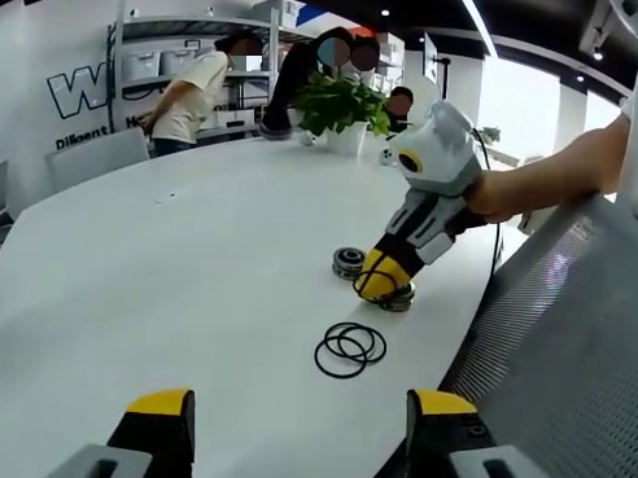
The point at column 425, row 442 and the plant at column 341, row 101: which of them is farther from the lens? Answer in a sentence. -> The plant at column 341, row 101, it's more distant.
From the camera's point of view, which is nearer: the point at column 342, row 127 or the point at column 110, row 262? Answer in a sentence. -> The closer one is the point at column 110, row 262.
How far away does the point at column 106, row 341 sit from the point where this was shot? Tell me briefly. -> Roughly 195 mm.
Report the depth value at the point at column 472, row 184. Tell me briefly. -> About 236 mm from the camera.
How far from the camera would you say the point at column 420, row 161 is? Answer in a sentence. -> It's 230 mm away.
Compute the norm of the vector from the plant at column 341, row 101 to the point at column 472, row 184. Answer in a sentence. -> They're about 731 mm apart.
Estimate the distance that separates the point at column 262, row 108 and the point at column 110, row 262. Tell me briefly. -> 2866 mm or so.
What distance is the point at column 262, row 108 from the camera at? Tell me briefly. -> Roughly 2742 mm from the viewpoint.
